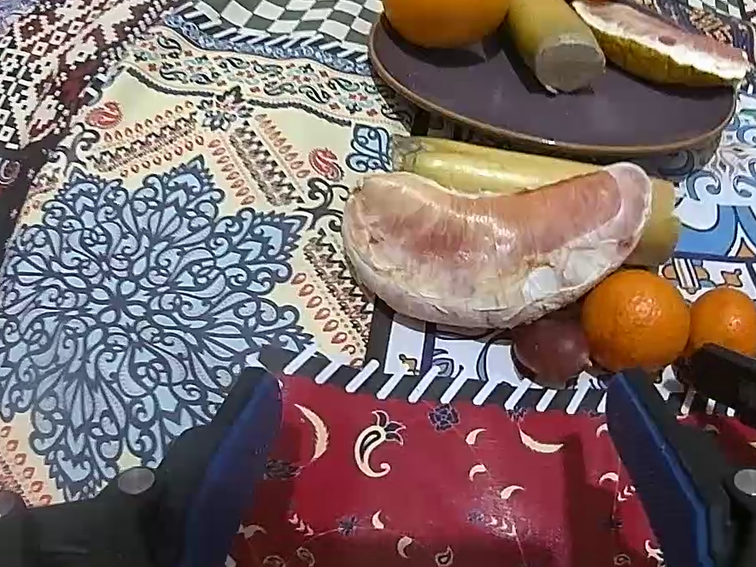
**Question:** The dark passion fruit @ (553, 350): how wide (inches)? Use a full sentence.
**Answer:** In reality, the dark passion fruit @ (553, 350) is 0.9 in wide.

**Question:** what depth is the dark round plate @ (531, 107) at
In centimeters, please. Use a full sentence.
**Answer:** The distance between the lens and the dark round plate @ (531, 107) is 23.9 cm.

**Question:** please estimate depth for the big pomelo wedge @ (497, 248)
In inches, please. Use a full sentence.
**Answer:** Relative to the camera, the big pomelo wedge @ (497, 248) sits at a depth of 6.5 in.

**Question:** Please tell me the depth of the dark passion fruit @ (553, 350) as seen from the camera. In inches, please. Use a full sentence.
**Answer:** Looking through the camera, the dark passion fruit @ (553, 350) is about 6.3 in away.

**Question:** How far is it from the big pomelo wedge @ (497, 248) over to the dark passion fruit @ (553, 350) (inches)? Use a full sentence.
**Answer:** Measured in 3D, the distance from the big pomelo wedge @ (497, 248) to the dark passion fruit @ (553, 350) is 1.4 in.

